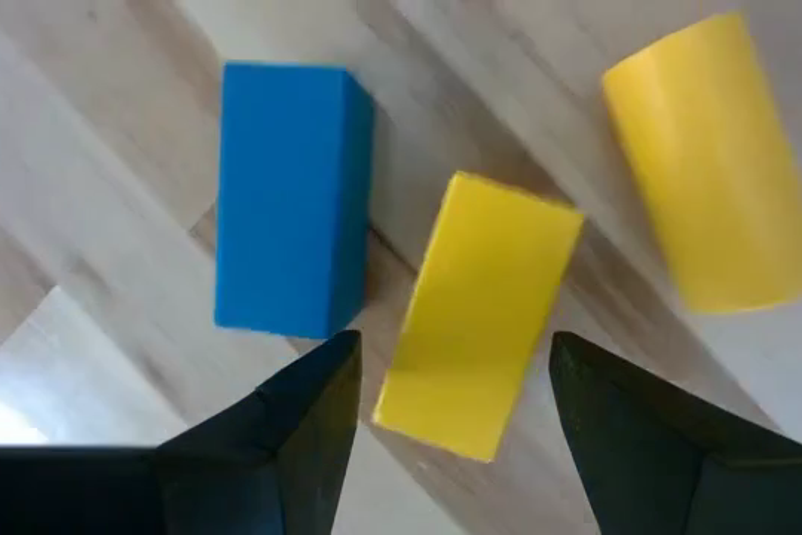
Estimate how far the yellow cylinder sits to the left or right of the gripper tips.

right by 5.0 centimeters

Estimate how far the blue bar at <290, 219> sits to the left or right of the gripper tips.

left by 3.9 centimeters

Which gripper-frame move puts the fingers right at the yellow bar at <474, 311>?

right by 0.1 centimeters, up by 1.2 centimeters, back by 0.2 centimeters

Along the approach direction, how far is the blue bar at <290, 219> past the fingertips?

0.7 centimeters

